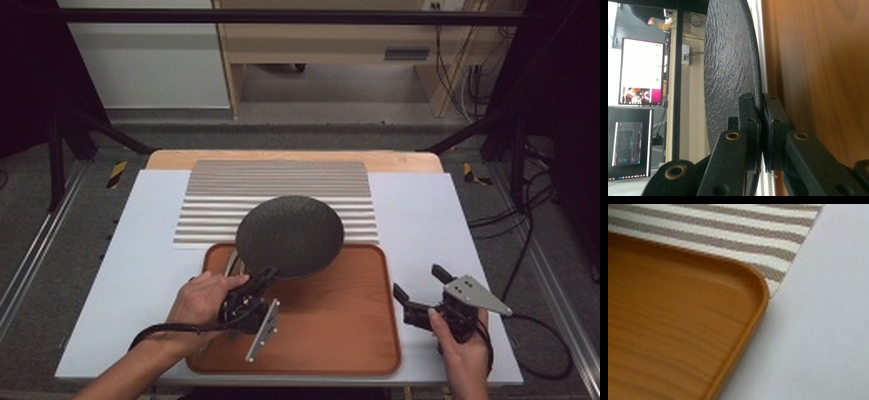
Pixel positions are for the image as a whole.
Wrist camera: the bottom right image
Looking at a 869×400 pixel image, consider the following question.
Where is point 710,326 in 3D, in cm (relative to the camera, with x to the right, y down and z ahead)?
(-1.5, 1.2, 21.5)

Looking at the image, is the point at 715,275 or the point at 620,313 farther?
the point at 715,275

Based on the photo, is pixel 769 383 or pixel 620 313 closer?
pixel 769 383

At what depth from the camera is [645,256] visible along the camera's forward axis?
26.3 centimetres

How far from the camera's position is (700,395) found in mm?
182

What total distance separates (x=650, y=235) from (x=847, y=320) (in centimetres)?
15.1

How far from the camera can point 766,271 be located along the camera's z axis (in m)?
0.255

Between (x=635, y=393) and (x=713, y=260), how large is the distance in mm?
95

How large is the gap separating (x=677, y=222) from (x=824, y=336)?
150 mm

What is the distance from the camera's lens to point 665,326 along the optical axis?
21.6cm

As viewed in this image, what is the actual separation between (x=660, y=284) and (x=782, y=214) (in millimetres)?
118

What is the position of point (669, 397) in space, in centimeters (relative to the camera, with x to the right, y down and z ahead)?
(-3.0, 4.1, 18.2)

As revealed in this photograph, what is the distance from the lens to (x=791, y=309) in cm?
22.7

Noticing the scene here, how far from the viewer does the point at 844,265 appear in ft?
0.847

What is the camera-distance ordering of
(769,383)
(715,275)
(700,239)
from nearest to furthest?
(769,383) → (715,275) → (700,239)

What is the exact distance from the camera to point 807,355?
20.2 centimetres

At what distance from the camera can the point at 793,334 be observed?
0.213 m
